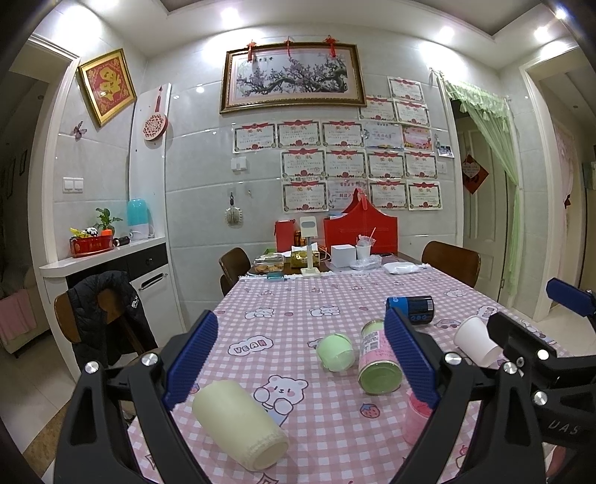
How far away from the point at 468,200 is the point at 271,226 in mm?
2090

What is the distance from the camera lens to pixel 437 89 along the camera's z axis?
4.045 feet

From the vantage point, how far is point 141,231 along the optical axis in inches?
50.06

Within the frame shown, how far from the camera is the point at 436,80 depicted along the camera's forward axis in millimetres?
1217

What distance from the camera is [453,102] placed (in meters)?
1.278

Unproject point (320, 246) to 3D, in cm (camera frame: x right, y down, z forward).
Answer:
(12.3, -1.8, 140.4)

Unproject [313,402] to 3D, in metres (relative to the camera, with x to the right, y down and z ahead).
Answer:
(0.020, 0.226, 0.285)

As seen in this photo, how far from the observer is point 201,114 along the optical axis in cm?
128.6

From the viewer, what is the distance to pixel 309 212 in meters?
1.411

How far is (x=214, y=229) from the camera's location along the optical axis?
142.8cm

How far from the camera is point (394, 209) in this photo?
4.608 feet

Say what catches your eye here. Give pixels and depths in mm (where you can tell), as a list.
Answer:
- cream cup (238,423): 182 mm
- pink cup (417,419): 171 mm
- black jacket (90,313)

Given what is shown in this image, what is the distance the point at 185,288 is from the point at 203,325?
5.340 feet

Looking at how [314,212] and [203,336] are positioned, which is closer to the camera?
[203,336]

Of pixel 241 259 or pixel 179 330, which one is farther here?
pixel 179 330

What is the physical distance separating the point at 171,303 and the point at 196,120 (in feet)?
4.271

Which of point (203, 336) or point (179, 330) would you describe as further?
point (179, 330)

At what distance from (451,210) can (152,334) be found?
6.588ft
